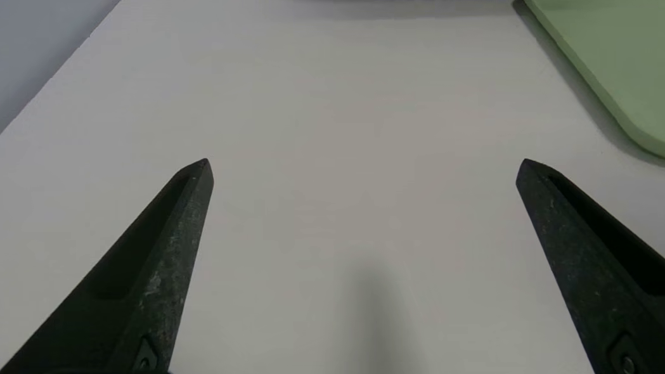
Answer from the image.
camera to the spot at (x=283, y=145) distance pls I'd estimate 27.3 cm.
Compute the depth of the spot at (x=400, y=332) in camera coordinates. 18.5 cm or so.
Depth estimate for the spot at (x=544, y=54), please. Approximately 34.2 cm.
